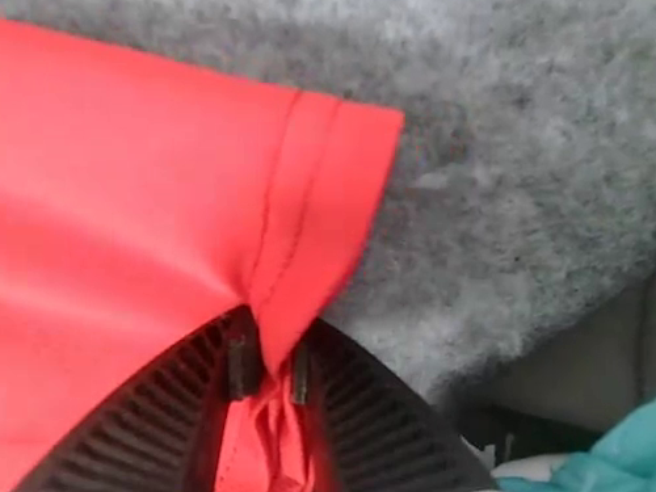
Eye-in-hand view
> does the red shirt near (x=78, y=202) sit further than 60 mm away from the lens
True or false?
true
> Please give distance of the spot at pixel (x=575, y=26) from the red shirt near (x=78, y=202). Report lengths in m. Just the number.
0.098
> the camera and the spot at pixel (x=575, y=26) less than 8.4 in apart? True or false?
true
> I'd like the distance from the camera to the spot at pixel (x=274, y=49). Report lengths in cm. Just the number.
10.6
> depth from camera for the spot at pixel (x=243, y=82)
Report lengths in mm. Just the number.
106
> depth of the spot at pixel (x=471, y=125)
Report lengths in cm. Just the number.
11.2
